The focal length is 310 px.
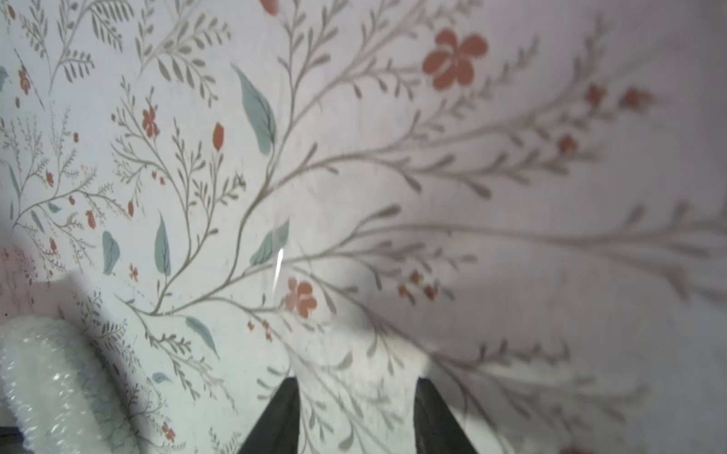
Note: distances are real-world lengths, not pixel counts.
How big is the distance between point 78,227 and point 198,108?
15.5 cm

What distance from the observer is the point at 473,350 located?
0.298ft

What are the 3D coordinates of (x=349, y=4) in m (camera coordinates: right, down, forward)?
(-0.004, -0.060, 0.087)

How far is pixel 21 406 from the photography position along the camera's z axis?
0.185 m

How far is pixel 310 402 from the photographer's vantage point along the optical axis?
12.9 centimetres

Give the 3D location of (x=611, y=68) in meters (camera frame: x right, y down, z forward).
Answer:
(0.052, -0.031, 0.064)

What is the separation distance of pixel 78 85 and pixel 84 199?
2.54 inches

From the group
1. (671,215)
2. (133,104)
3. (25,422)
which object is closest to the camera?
(671,215)

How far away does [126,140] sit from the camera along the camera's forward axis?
0.154 metres

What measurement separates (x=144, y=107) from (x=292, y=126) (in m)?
0.090

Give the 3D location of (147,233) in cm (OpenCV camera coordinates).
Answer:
(-11.8, 0.3, 16.3)

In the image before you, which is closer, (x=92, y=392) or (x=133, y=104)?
(x=133, y=104)

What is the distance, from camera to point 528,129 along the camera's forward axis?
73 millimetres

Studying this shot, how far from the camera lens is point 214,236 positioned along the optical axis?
0.448ft

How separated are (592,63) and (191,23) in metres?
0.133

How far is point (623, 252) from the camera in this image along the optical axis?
0.229ft

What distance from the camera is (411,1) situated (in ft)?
0.260

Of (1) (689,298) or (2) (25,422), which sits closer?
(1) (689,298)

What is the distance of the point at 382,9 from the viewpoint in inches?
3.27

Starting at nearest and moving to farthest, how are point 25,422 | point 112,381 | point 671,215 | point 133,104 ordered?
1. point 671,215
2. point 133,104
3. point 25,422
4. point 112,381

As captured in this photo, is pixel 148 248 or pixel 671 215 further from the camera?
pixel 148 248

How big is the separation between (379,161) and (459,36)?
0.036 m

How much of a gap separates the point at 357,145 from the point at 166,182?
4.19 inches
